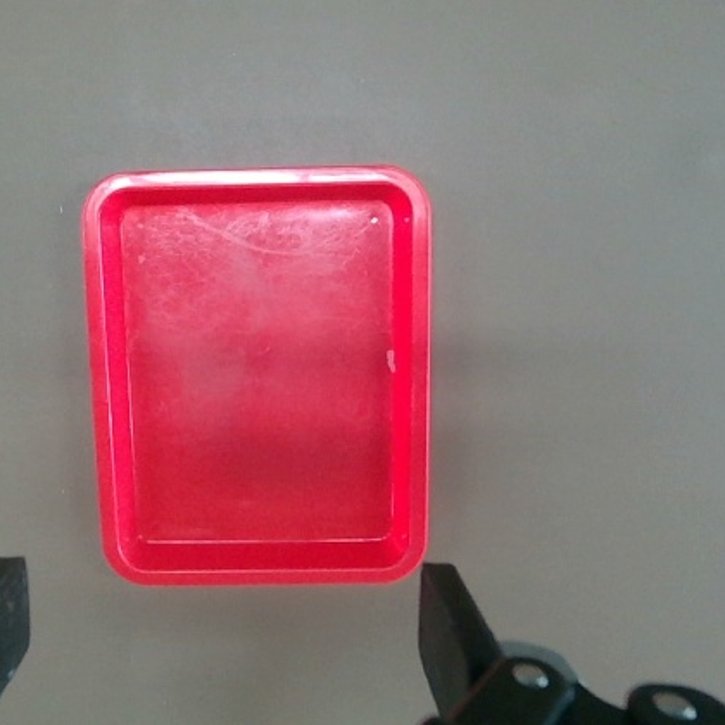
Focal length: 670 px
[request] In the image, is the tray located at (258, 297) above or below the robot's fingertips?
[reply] In the image, the tray located at (258, 297) is above the robot's fingertips.
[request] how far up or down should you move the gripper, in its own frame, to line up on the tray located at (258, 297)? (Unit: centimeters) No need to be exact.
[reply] Go 4cm up.
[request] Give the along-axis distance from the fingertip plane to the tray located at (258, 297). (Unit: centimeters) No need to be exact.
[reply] Around 39cm to go.
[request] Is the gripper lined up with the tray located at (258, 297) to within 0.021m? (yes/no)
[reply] No.
